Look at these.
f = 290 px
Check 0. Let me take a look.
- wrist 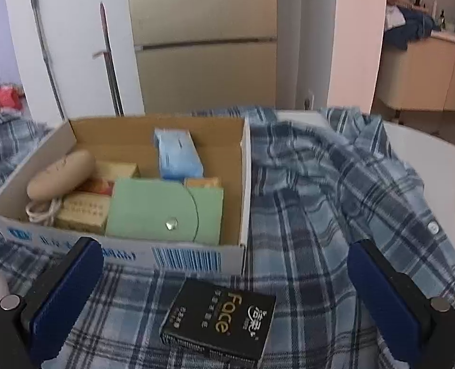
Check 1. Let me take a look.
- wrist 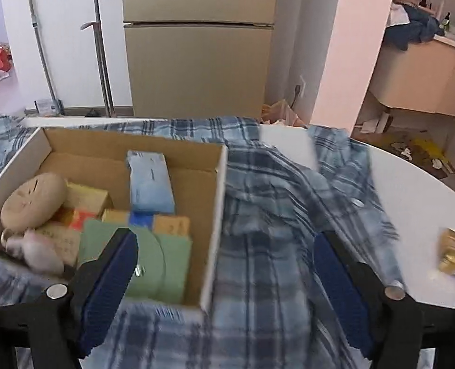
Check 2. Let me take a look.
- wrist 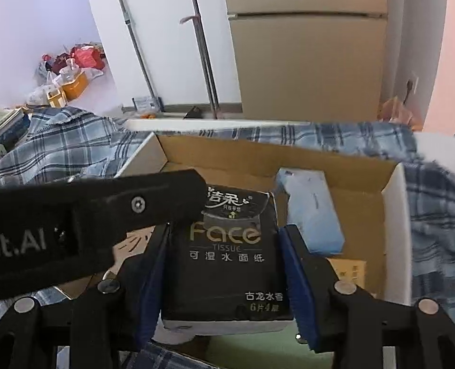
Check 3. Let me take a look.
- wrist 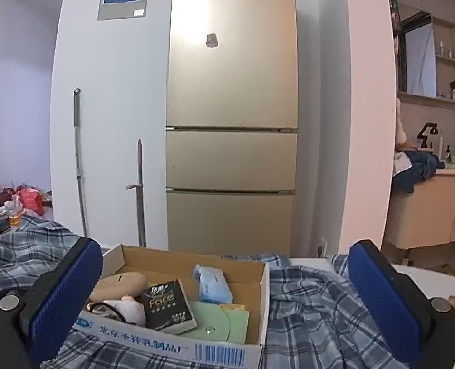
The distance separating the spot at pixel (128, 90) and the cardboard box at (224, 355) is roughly 63.7 inches.
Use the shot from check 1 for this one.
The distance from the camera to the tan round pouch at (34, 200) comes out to 9.3 inches.
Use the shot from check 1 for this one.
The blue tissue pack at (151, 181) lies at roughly 11.0 inches from the camera.
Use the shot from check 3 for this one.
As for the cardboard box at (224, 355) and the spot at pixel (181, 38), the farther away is the spot at pixel (181, 38).
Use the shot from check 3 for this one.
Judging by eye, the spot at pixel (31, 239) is 17.5 inches from the camera.
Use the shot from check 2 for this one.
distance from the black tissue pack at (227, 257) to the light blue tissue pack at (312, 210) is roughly 4.7 inches
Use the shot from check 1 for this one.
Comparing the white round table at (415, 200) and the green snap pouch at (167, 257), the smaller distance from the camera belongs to the green snap pouch.
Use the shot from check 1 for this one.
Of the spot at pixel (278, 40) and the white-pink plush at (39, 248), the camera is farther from the spot at pixel (278, 40).
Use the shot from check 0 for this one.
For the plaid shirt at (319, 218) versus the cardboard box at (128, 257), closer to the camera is the cardboard box.
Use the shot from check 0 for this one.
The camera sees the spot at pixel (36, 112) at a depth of 61.3 inches.
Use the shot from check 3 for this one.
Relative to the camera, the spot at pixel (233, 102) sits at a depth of 43.1 inches.
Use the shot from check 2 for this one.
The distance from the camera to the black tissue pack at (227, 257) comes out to 4.2 inches.
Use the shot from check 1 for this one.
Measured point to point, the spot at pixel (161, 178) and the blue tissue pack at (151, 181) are 0.5 inches apart.
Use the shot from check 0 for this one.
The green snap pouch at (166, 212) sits 9.2 inches from the camera.
